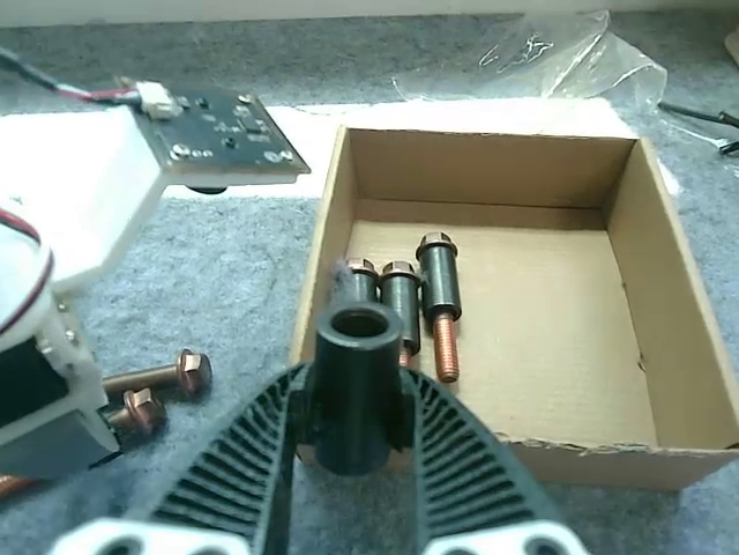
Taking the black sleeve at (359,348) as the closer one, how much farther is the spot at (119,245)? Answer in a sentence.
The distance from the camera to the spot at (119,245) exceeds that to the black sleeve at (359,348) by 24 mm.

